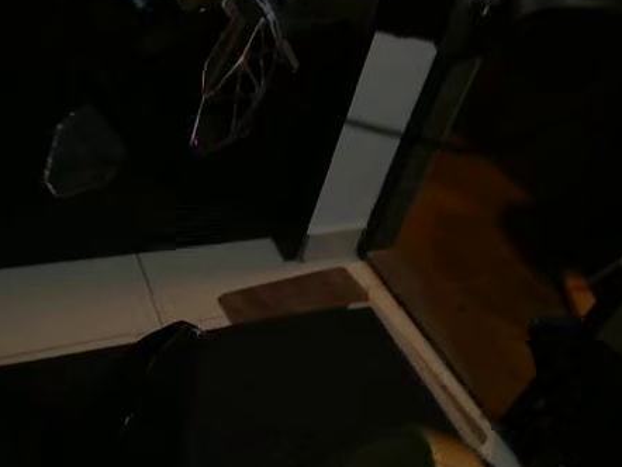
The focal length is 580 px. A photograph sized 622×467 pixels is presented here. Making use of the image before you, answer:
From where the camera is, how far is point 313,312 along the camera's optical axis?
1.058 metres

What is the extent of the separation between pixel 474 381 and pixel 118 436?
1063 millimetres

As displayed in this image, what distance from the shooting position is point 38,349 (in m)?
0.931

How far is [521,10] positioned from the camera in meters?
0.269

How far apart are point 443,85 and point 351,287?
1.377 feet

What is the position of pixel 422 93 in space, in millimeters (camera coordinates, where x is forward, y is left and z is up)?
(1015, -199, 251)

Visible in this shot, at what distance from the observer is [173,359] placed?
0.325 feet

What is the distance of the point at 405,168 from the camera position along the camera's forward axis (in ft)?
3.597

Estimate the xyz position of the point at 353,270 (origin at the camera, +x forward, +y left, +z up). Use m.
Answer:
(1.174, -0.088, -0.074)

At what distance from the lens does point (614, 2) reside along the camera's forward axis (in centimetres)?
25.4

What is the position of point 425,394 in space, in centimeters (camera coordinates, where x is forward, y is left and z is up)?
(100.6, -20.0, -28.0)

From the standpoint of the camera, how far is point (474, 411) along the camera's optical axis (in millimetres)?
1031

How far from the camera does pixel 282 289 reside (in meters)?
1.097

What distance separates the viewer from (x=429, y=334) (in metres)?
1.113
